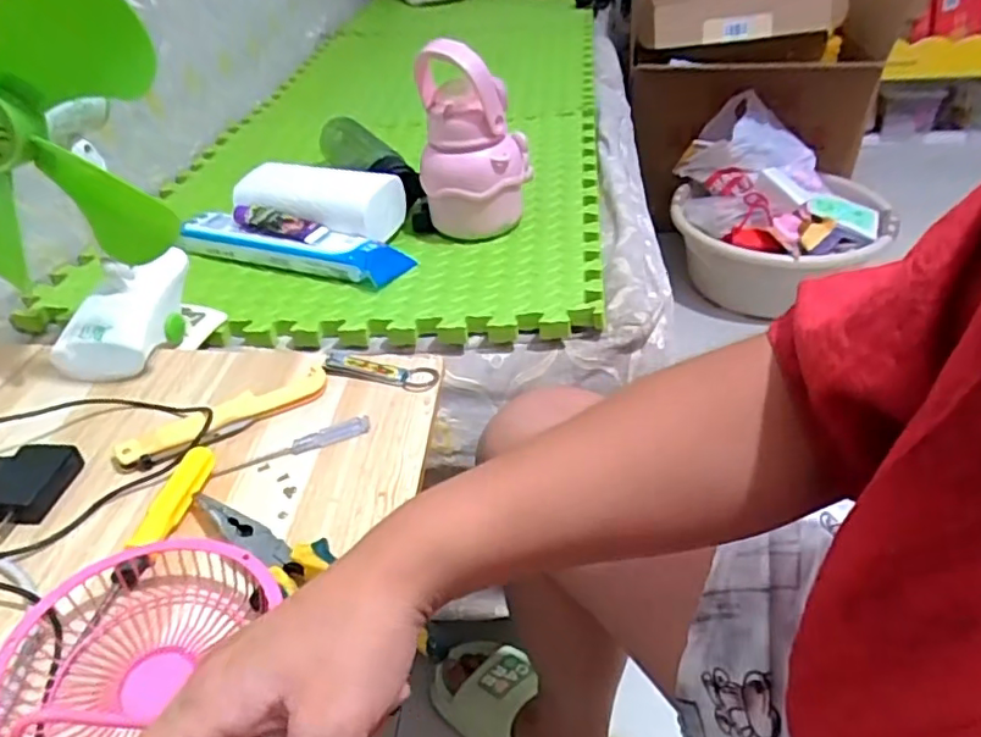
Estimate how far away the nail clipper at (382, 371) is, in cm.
54.6
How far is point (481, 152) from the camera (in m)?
0.709
